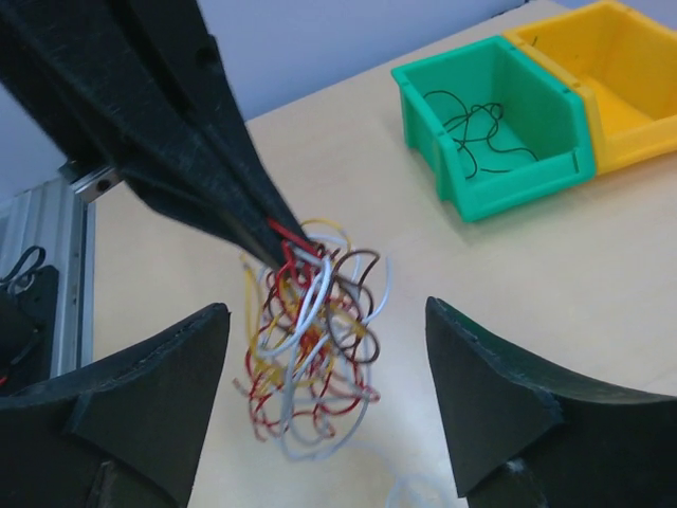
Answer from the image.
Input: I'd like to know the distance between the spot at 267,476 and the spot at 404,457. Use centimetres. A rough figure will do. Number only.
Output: 10
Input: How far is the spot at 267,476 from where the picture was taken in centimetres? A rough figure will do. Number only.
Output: 29
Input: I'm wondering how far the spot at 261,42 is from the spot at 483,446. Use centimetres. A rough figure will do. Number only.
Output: 60
